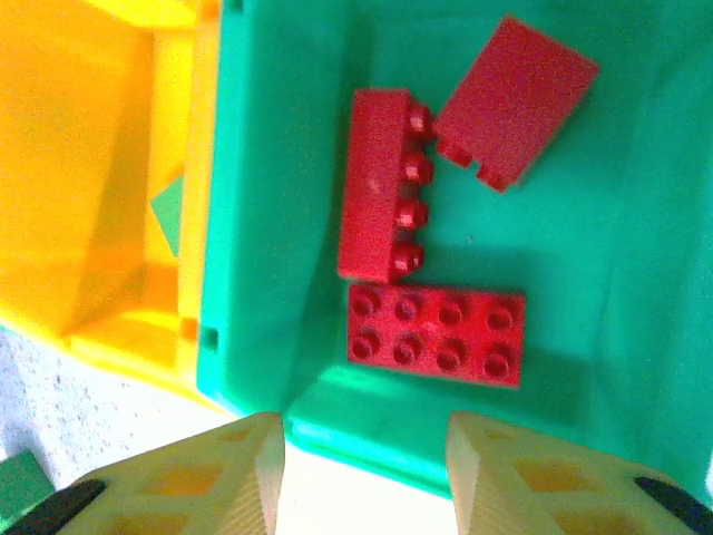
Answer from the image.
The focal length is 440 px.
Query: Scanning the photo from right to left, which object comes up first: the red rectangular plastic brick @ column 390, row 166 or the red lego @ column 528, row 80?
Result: The red lego.
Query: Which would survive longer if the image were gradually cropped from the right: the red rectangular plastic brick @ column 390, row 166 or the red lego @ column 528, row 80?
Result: The red rectangular plastic brick.
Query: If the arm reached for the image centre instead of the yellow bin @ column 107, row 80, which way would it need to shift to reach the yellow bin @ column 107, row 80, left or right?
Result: Left.
